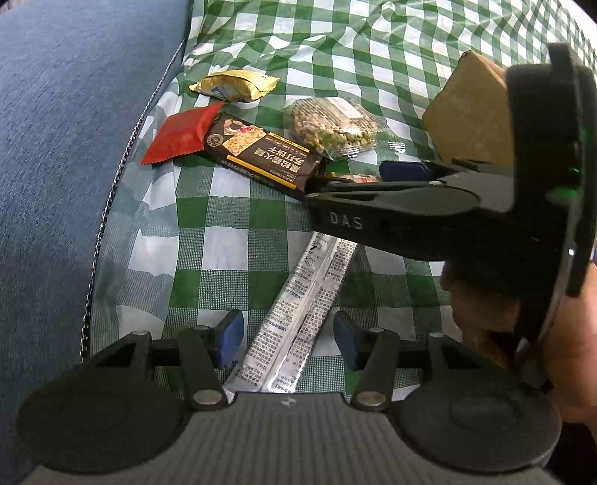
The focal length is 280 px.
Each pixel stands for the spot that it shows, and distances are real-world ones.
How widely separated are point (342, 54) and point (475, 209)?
35.5 centimetres

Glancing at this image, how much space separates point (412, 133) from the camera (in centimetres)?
29.8

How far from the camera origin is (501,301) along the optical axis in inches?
3.66

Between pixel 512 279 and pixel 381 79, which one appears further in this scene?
pixel 381 79

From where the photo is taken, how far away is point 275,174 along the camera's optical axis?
20.4 cm

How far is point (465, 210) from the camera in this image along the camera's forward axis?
0.086 m

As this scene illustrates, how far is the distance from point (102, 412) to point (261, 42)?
1.363 feet

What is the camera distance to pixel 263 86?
8.22 inches

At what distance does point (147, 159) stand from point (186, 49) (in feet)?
0.690

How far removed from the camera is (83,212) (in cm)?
11.4

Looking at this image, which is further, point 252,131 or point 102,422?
point 252,131

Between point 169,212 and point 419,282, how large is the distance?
0.193 m

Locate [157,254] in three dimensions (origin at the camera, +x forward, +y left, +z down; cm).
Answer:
(15.4, 8.0, 0.3)

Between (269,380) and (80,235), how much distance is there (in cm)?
12.8

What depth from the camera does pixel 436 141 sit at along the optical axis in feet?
0.967

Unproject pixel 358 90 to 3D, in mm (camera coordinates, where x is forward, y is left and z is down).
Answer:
(304, -85, -201)

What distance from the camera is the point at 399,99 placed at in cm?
32.2

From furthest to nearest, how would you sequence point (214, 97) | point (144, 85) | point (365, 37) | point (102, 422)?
point (365, 37) → point (214, 97) → point (144, 85) → point (102, 422)

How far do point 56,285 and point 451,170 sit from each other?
0.758 ft

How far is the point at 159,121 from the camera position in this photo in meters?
0.210

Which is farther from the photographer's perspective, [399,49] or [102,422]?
[399,49]

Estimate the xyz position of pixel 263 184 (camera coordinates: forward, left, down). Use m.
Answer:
(0.214, 0.022, -0.051)

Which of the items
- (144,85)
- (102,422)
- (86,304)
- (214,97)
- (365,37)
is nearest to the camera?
(102,422)
